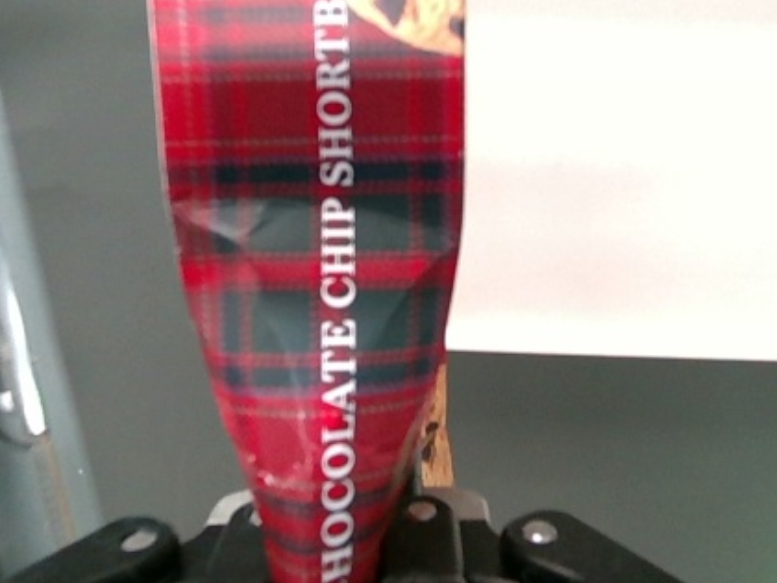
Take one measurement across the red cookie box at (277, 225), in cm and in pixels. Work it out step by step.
Real span ~ 3.3 cm
Edges: (175, 229), (461, 218)
Apparent span = sqrt((461 - 175)**2 + (229 - 218)**2) = 286 px
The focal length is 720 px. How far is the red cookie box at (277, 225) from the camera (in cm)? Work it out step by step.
Depth = focal length * real span / apparent span = 720 * 3.3 / 286 = 8.3 cm
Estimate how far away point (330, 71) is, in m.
0.081
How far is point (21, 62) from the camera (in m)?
0.451
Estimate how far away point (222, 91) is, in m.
0.080
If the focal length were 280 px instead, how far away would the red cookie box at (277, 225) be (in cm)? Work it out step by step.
Depth = focal length * real span / apparent span = 280 * 3.3 / 286 = 3.2 cm
